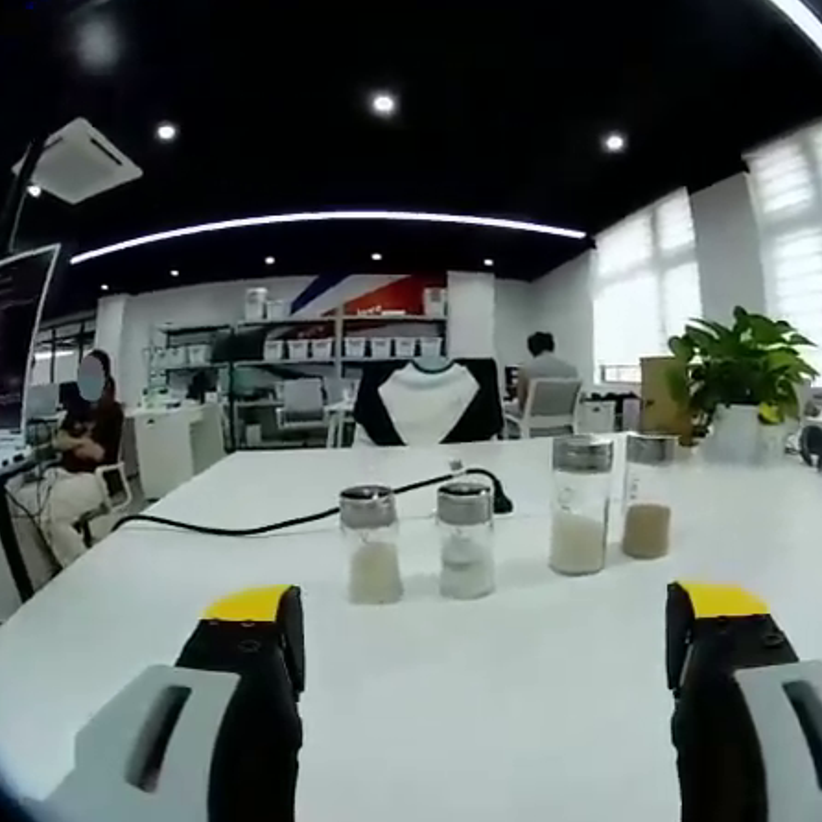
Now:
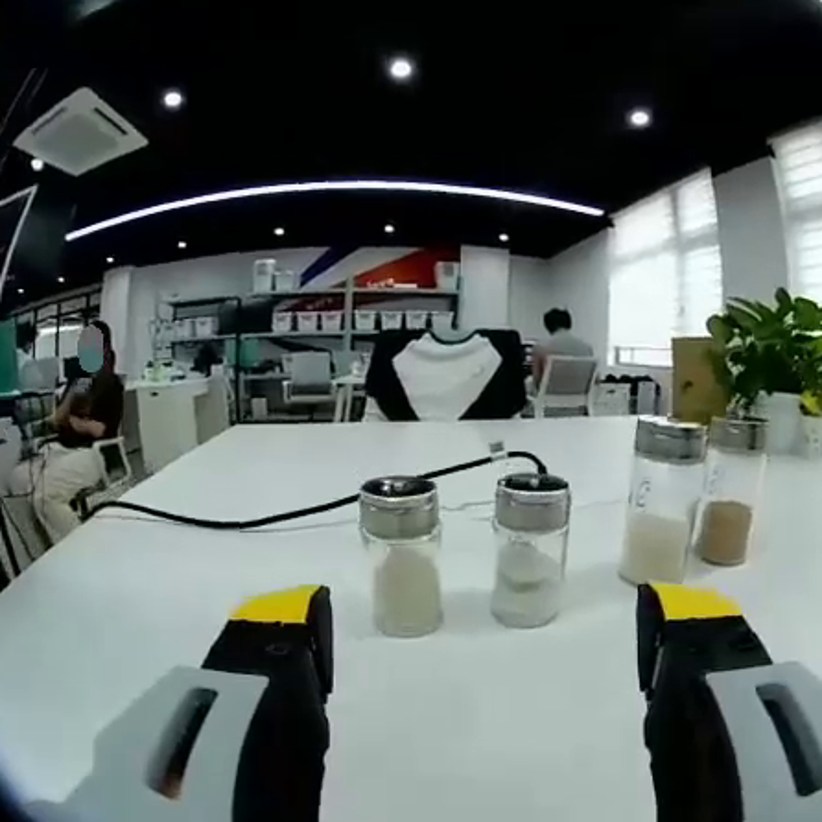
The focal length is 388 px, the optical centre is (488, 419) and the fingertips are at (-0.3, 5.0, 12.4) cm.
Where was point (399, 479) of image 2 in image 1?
[375, 488]
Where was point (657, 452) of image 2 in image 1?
[568, 465]
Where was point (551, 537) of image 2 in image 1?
[480, 529]
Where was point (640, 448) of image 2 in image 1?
[556, 463]
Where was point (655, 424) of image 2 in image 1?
[569, 444]
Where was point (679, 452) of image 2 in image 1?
[586, 465]
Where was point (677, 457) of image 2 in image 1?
[585, 469]
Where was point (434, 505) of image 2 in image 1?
[391, 505]
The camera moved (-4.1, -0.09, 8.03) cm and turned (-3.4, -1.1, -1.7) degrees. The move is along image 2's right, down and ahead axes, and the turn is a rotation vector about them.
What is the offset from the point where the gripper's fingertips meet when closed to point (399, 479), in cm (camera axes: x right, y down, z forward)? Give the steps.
In image 1: (375, 488)
Lens distortion: too large to triangulate
Depth ≈ 22.0 cm
Right of the camera = (x - centre x) · depth / focal length = (399 - 488) · 22.0 / 388 = -5.0 cm
Down from the camera = (y - centre y) · depth / focal length = (479 - 419) · 22.0 / 388 = 3.4 cm
From the fingertips = (right, down, depth) - fingertips = (-5.0, 3.4, 22.0) - (-0.3, 5.0, 12.4) = (-4.7, -1.6, 9.6) cm
Would the fingertips close on that exact spot? no
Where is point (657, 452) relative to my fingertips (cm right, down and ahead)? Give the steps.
In image 1: (568, 465)
Lens distortion: too large to triangulate
Depth ≈ 24.2 cm
Right of the camera ≈ 11.3 cm
Down from the camera ≈ 2.2 cm
From the fingertips = (right, down, depth) - fingertips = (11.3, 2.2, 24.2) - (-0.3, 5.0, 12.4) = (11.6, -2.8, 11.8) cm
Would the fingertips close on that exact spot? no
